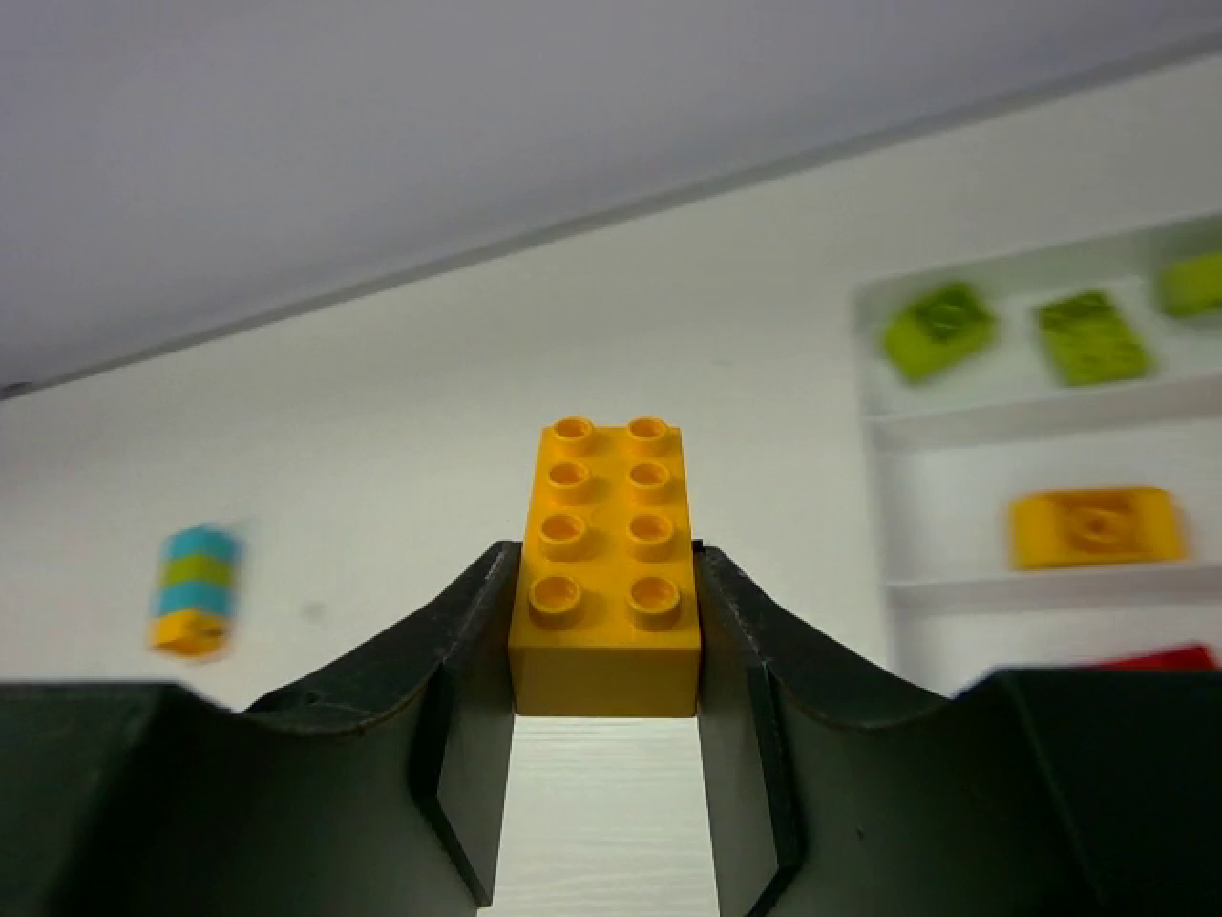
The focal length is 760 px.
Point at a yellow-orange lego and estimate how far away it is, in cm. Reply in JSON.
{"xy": [604, 631], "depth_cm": 12.0}
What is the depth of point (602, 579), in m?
0.13
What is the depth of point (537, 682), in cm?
12.2
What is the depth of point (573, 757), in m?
0.36
